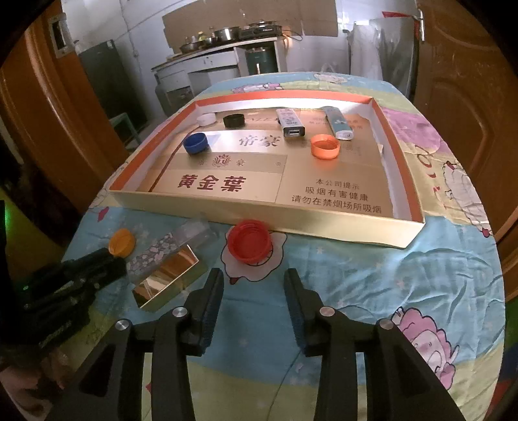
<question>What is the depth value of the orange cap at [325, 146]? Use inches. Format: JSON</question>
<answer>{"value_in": 7.3}</answer>
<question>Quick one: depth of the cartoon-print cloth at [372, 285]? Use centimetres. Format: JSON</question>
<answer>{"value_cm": 11.1}</answer>
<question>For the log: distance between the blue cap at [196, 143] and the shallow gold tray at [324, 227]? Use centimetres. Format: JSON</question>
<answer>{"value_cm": 18.2}</answer>
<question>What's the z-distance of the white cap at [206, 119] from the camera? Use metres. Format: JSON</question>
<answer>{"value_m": 0.271}</answer>
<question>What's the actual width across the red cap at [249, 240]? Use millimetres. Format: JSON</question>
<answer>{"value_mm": 34}</answer>
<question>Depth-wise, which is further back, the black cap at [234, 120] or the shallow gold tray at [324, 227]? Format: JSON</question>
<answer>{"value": "black cap"}</answer>
